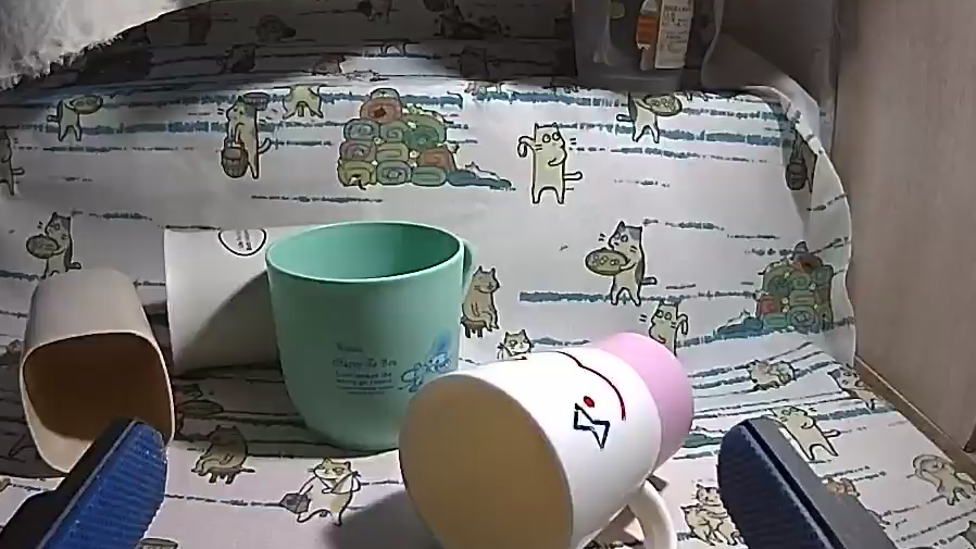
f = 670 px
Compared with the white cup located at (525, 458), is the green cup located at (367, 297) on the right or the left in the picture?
left
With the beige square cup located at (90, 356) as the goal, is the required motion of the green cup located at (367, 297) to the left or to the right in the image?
left
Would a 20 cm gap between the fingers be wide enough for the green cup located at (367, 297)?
yes
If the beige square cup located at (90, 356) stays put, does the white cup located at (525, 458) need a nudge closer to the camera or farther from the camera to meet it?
farther
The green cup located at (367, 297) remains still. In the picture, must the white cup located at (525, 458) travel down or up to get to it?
up
